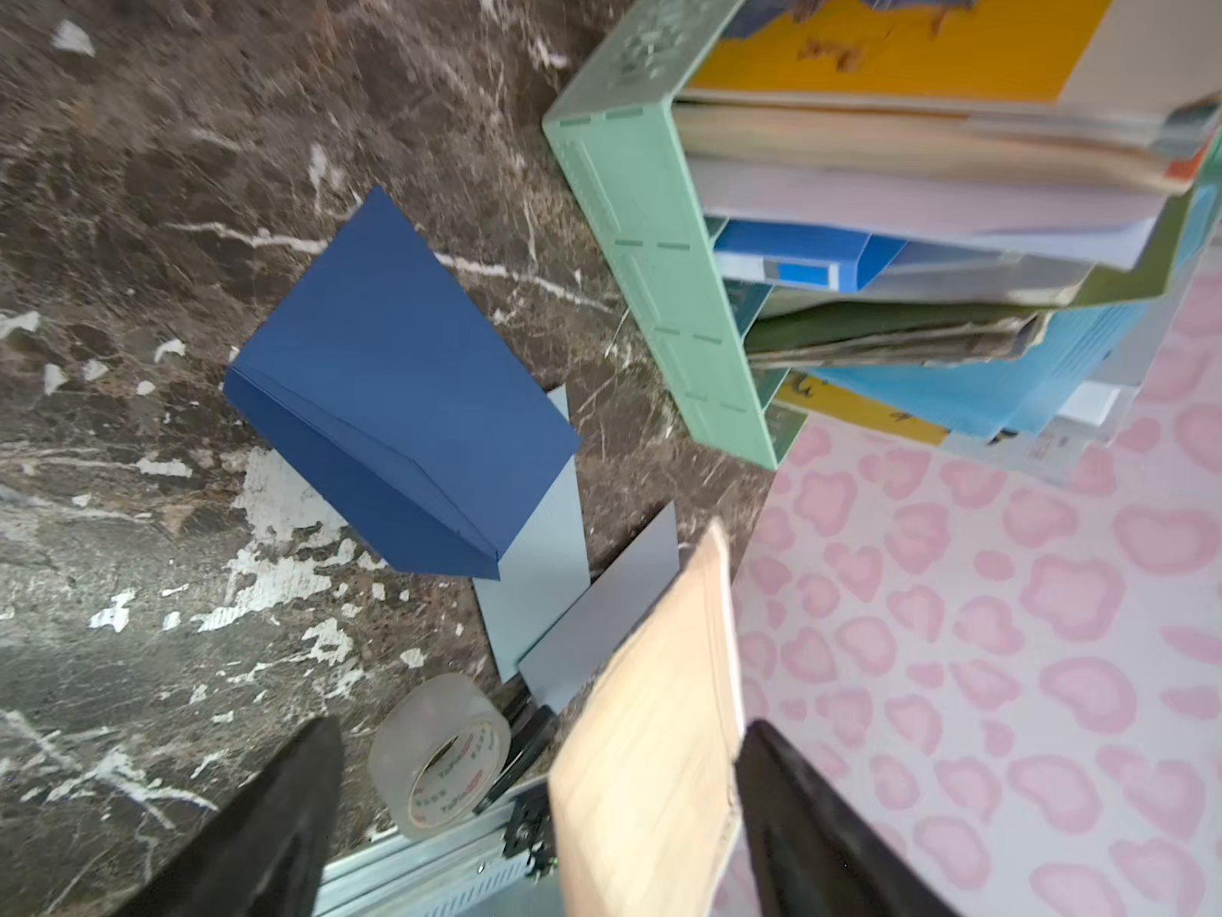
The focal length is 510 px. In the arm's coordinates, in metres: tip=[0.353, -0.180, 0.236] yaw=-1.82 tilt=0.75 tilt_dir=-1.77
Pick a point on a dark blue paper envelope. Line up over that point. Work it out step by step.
Dark blue paper envelope: at (395, 380)
Where the gripper would land: (219, 420)
Gap right in the image ≈ 0.087 m
Gap up in the image ≈ 0.002 m
Image right, in the arm's axes = (cos(yaw), sin(yaw)) = (cos(-1.82), sin(-1.82)) = (-0.247, -0.969)
Image up, in the arm's axes = (-sin(yaw), cos(yaw)) = (0.969, -0.247)
Move = gap right × image right + gap up × image up = 0.087 × (-0.247, -0.969) + 0.002 × (0.969, -0.247) = (-0.020, -0.085) m
Target = tip + move = (0.353, -0.180) + (-0.020, -0.085) = (0.333, -0.265) m
Length of the move = √((-0.020)² + (-0.085)²) = 0.087 m
Lined up already (within 0.02 m)? 0.087 ≥ 0.02, so no
